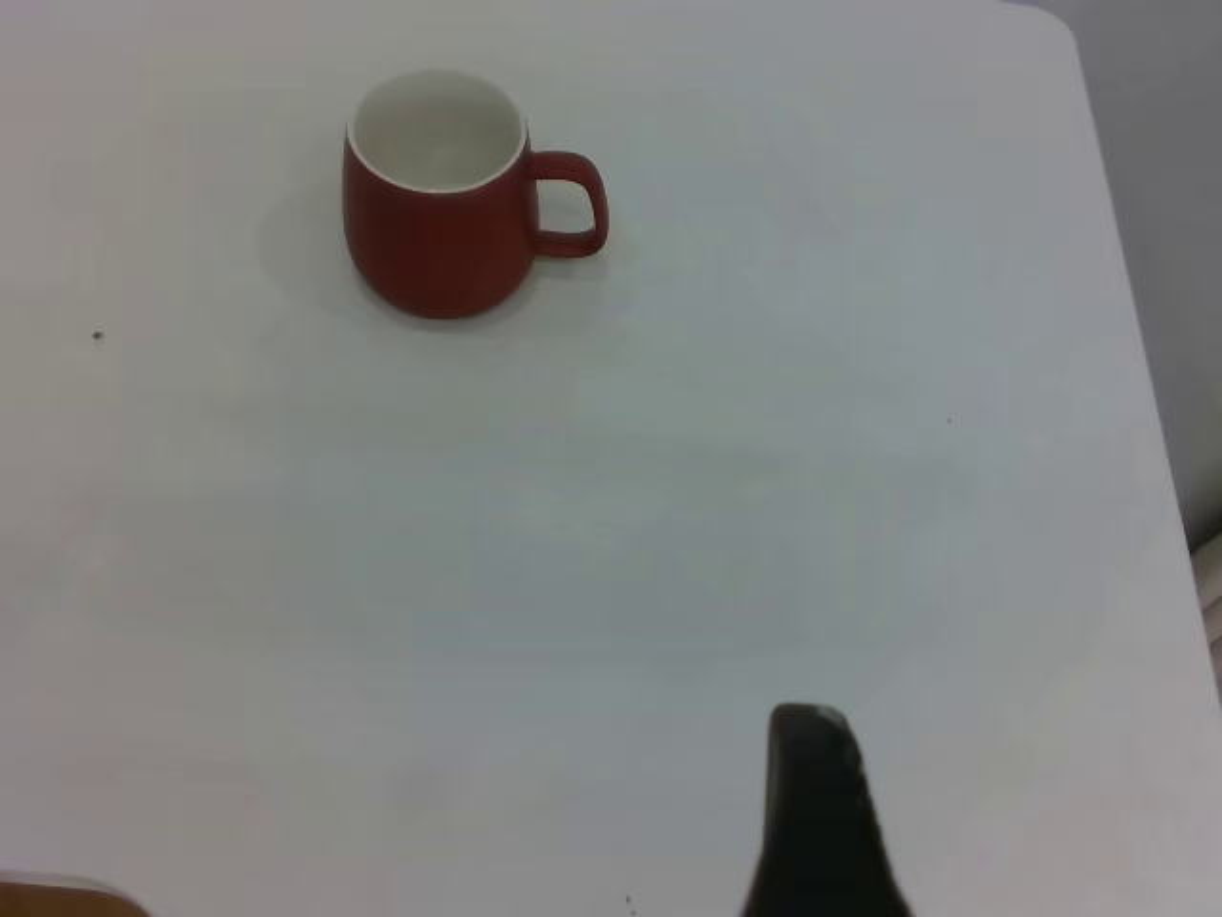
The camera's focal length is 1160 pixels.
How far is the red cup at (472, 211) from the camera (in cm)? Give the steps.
True span ≈ 11.2 cm
Endpoints: (402, 77), (513, 288)
Span in the image = √((513 - 402)² + (288 - 77)²) = 238 px
Depth = focal length × true span / span in the image = 1160 × 11.2 / 238 = 54.6 cm
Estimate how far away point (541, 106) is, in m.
0.648
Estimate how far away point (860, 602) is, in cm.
51.6
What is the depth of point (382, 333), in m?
0.565
